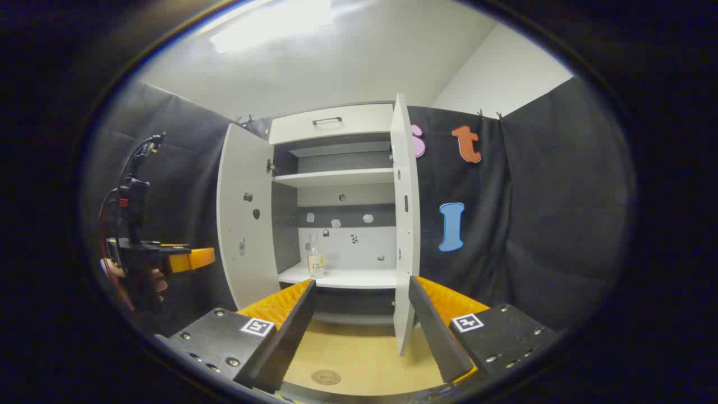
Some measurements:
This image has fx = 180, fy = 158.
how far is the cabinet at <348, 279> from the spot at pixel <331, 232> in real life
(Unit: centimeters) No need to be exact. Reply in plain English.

Measured point to point, the spot at pixel <331, 232> and the cabinet at <348, 279> are 31 cm apart.

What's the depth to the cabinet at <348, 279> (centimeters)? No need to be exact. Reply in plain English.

The estimated depth of the cabinet at <348, 279> from the camera is 68 cm.

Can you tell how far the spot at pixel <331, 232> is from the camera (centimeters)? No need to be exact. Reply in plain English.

From the viewpoint of this photo, the spot at pixel <331, 232> is 90 cm away.

